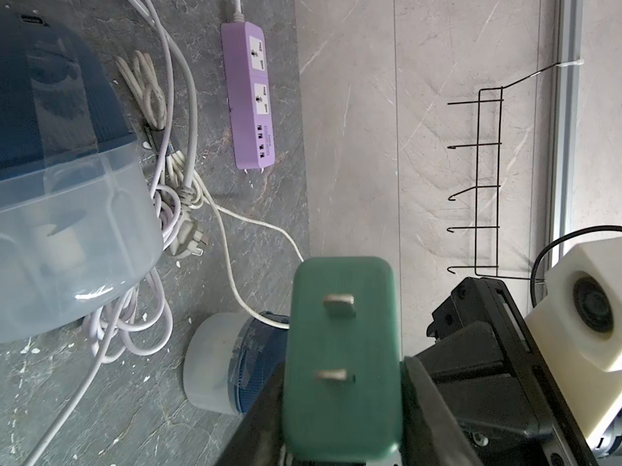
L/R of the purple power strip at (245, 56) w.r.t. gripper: Left
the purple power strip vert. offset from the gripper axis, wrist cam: Up by 4 cm
